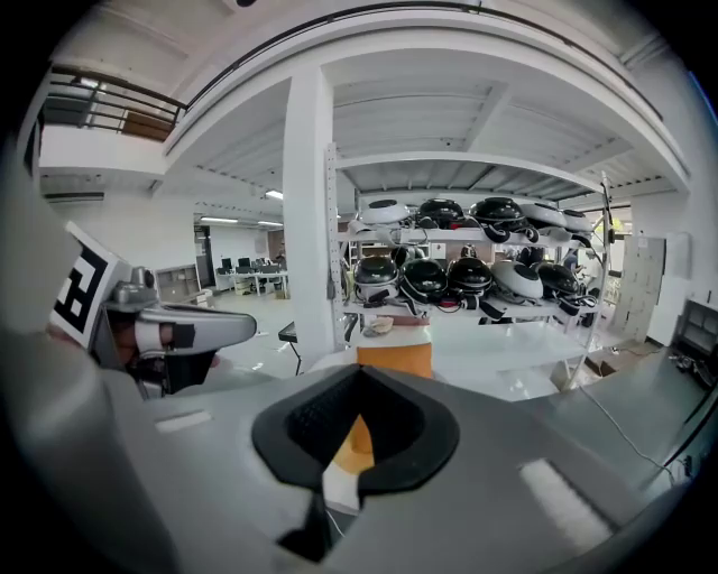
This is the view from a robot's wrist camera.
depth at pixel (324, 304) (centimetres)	95
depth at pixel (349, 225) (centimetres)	82
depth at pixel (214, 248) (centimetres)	410
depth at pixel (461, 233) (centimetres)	75
